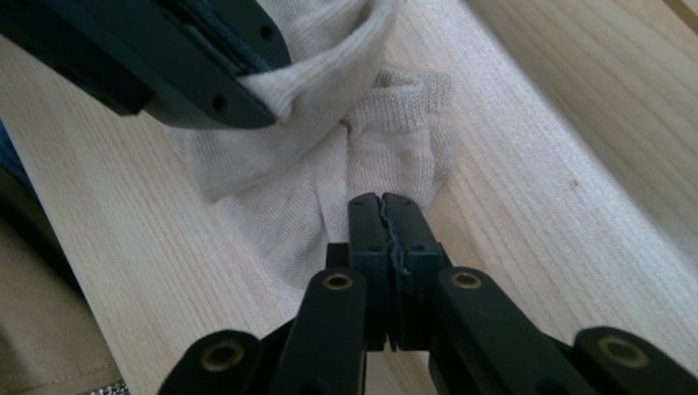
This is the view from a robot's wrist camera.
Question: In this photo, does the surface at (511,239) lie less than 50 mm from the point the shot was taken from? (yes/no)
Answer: no

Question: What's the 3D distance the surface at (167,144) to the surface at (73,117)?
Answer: Looks like 44 mm.

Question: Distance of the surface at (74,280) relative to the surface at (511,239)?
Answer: The distance is about 172 mm.

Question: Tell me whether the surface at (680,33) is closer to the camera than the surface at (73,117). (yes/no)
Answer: yes

